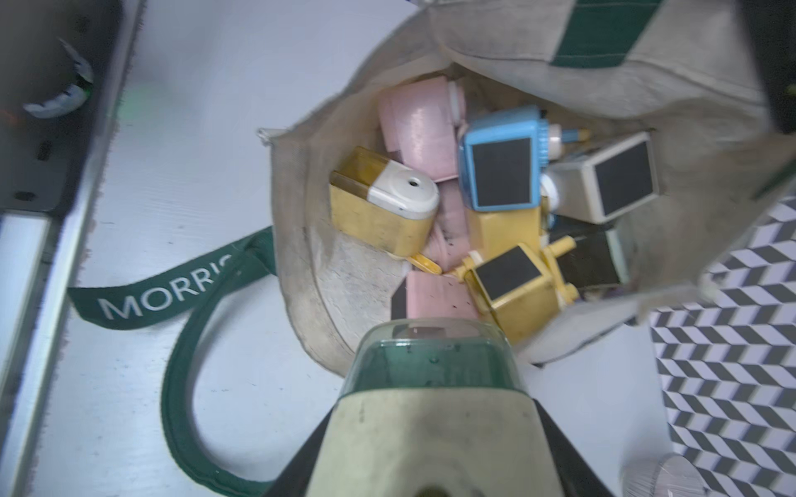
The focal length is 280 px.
With respect to the yellow sharpener at (382, 195), is the blue sharpener at (504, 145) on the right or the left as seen in the photo?
Answer:
Right.
Does the yellow sharpener at (382, 195) have a width above 12 centimetres? (Y/N)
Answer:
N.
Does the blue sharpener at (504, 145) measure over 2.4 centimetres across? (Y/N)
Answer:
Y.
